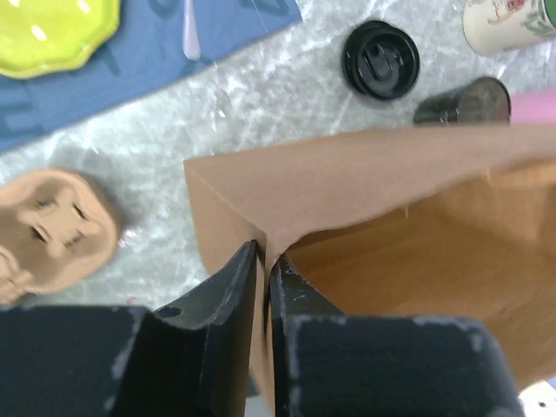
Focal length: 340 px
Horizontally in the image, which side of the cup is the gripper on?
left
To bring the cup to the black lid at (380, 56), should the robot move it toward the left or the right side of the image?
left
